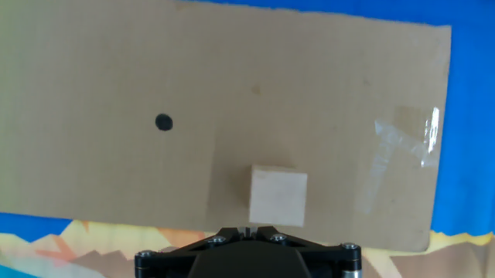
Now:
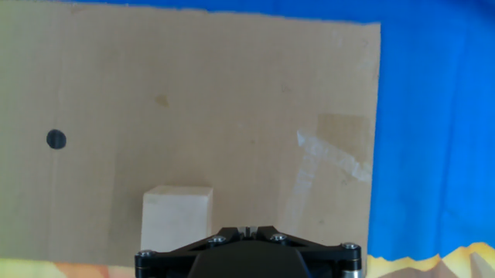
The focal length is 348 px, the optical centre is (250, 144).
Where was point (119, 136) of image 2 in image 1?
[218, 121]
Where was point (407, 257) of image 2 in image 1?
[465, 233]
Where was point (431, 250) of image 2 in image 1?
[487, 228]
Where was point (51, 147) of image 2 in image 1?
[159, 128]
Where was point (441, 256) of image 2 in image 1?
[493, 234]
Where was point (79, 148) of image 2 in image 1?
[183, 130]
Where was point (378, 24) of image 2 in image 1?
[449, 26]
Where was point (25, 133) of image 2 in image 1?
[136, 115]
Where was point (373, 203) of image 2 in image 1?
[439, 186]
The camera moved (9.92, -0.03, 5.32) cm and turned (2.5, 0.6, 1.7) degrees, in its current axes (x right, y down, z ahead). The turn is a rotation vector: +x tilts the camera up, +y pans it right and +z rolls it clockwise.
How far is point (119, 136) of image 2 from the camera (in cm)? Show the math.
Same point in image 1: (218, 121)
Lens distortion: small
Corrected for the turn = (218, 121) rotated by (-2.5, -0.6, -1.7) degrees = (214, 137)
Shift in x = 214 − 119 = 95 px
Pixels from centre = 214 − 250 = -36 px
Depth = (focal length × move right − pixels from centre × move ahead) / shift = (348 × 9.92 − (-36) × 5.32) / 95 = (3452.16 − (-191.52)) / 95 = 3643.68 / 95 = 38.4 cm
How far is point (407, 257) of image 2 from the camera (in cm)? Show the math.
Same point in image 1: (465, 233)
Lens distortion: small
Corrected for the turn = (465, 233) rotated by (-2.5, -0.6, -1.7) degrees = (465, 242)
Shift in x = 465 − 407 = 58 px
Pixels from centre = 465 − 250 = 215 px
Depth = (focal length × move right − pixels from centre × move ahead) / shift = (348 × 9.92 − 215 × 5.32) / 58 = (3452.16 − 1143.8) / 58 = 2308.36 / 58 = 39.8 cm
